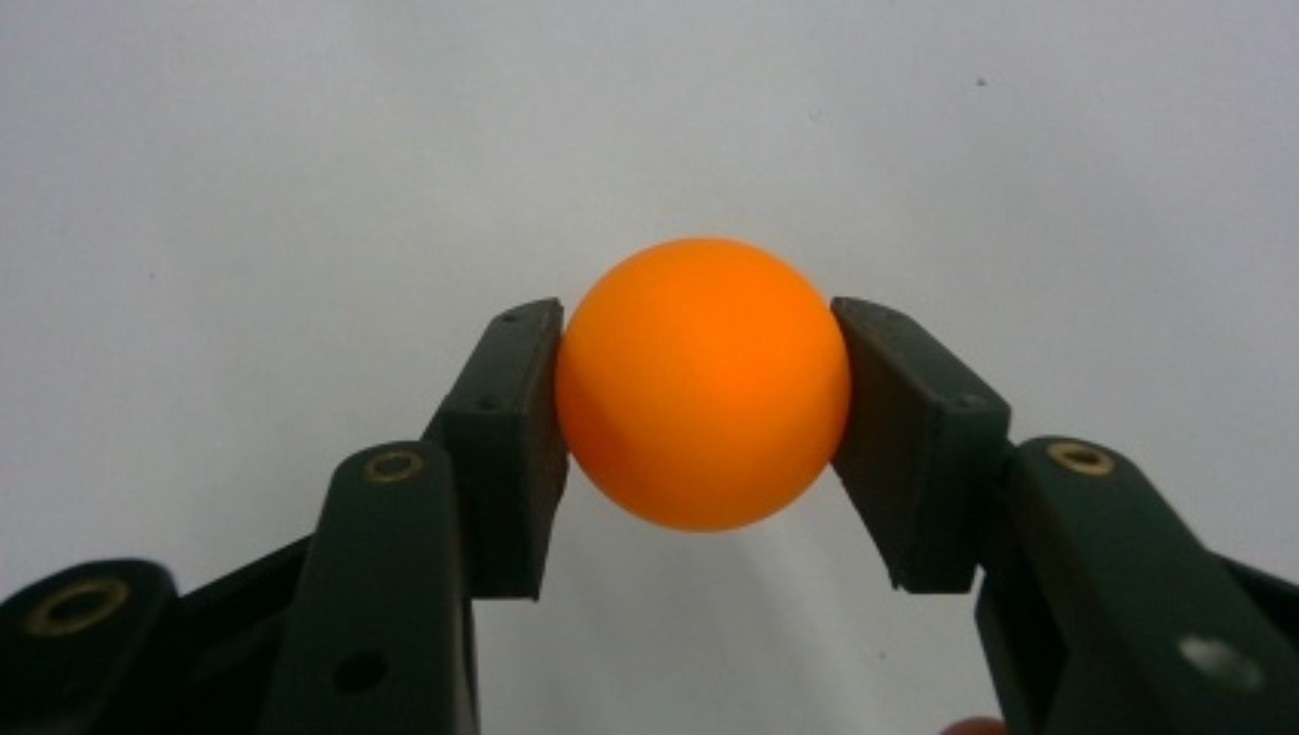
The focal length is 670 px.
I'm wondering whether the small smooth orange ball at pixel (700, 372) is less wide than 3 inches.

yep

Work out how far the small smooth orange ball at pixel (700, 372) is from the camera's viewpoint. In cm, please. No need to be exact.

9

